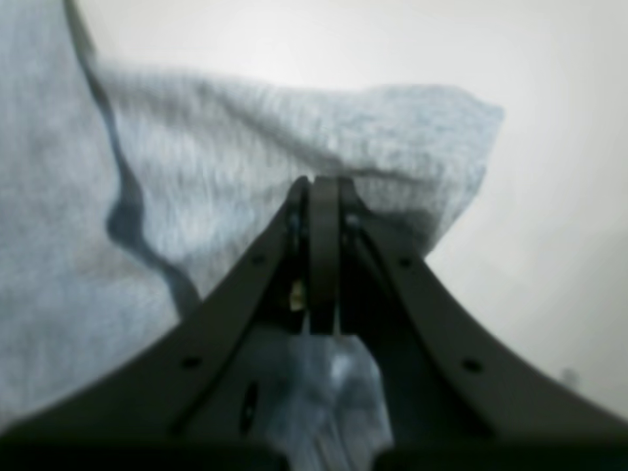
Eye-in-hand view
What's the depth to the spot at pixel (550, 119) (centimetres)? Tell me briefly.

I'd say 11.5 cm.

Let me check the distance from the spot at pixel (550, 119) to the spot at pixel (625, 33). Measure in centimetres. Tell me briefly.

I get 3.3 cm.

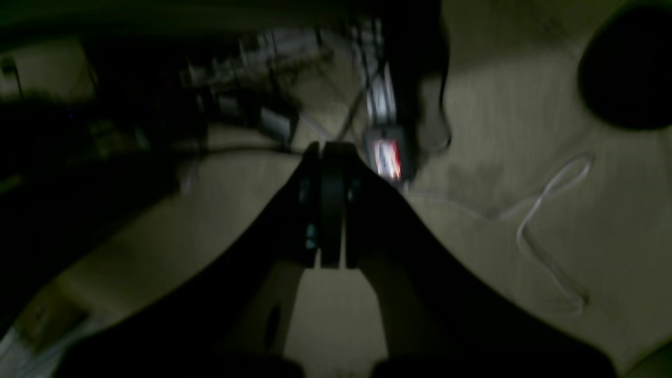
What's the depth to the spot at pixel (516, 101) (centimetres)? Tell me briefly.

I'd say 21.7 cm.

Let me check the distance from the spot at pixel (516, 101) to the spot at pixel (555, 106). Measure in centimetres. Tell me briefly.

I get 2.6 cm.

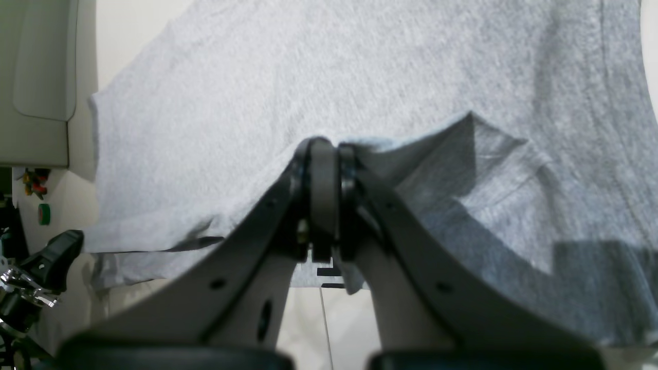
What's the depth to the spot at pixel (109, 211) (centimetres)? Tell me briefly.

I'd say 46.8 cm.

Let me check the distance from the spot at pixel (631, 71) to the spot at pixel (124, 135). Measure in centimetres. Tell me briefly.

I get 55.7 cm.

